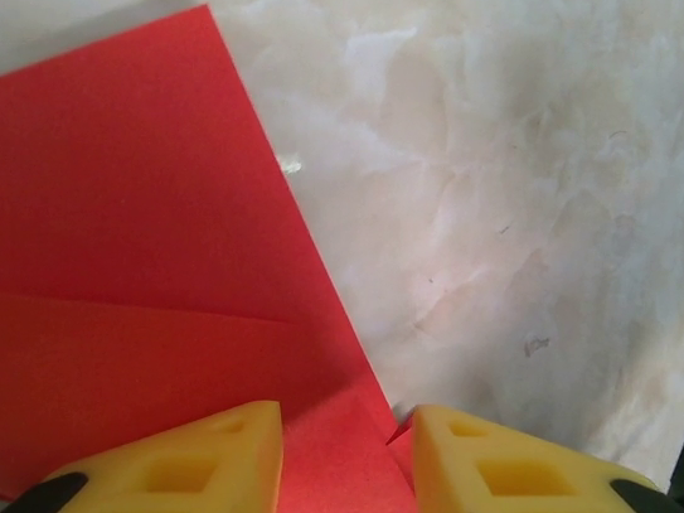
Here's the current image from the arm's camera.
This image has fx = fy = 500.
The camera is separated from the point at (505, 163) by fourteen centimetres.
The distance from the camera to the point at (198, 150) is eight centimetres.
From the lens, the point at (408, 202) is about eleven centimetres away.
